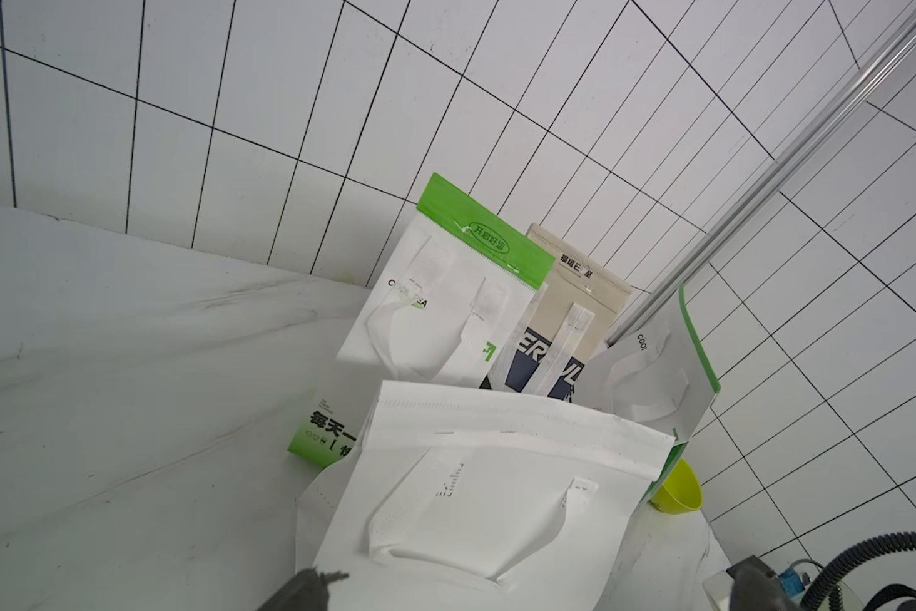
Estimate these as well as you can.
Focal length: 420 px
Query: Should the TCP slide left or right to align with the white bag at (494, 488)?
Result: left
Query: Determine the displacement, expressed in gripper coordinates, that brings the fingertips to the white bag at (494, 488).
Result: 0.6 inches to the left, 4.4 inches down, 5.7 inches forward
